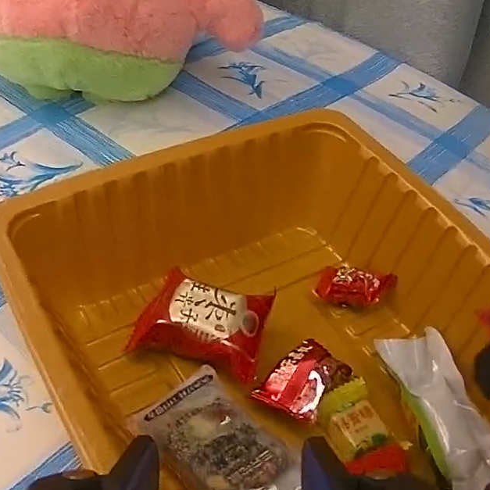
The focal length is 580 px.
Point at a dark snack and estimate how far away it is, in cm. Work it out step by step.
Location: (226, 462)
Endpoints: (190, 486), (266, 432)
Size in pixels = √((266 − 190)² + (486 − 432)²) = 93 px
True size ≈ 3.8 cm
Distance from the camera = focal length × true size ÷ size in pixels = 580 × 3.8 ÷ 93 = 23.7 cm
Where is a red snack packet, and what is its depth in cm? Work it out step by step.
Location: (202, 321)
Endpoints: (144, 307), (260, 339)
Size in pixels = √((260 − 144)² + (339 − 307)²) = 120 px
True size ≈ 5.9 cm
Distance from the camera = focal length × true size ÷ size in pixels = 580 × 5.9 ÷ 120 = 28.5 cm
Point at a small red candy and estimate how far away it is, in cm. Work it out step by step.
Location: (355, 286)
Endpoints: (317, 281), (387, 295)
Size in pixels = √((387 − 317)² + (295 − 281)²) = 71 px
True size ≈ 4.0 cm
Distance from the camera = focal length × true size ÷ size in pixels = 580 × 4.0 ÷ 71 = 32.7 cm
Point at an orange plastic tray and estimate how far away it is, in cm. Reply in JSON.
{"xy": [62, 298], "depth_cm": 29.3}
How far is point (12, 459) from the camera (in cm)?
25.4
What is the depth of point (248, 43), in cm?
41.6
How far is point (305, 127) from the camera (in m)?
0.326
